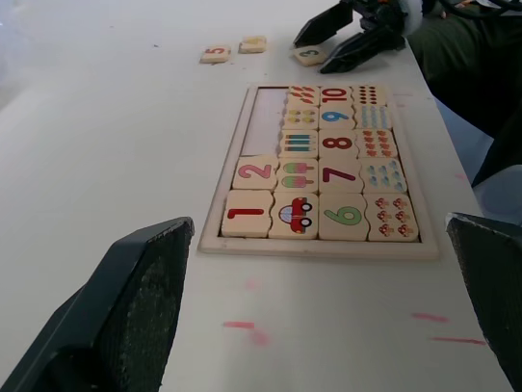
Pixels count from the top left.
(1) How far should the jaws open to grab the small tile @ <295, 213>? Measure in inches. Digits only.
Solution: 1.1
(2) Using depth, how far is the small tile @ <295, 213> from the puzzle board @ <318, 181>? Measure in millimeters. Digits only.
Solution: 33
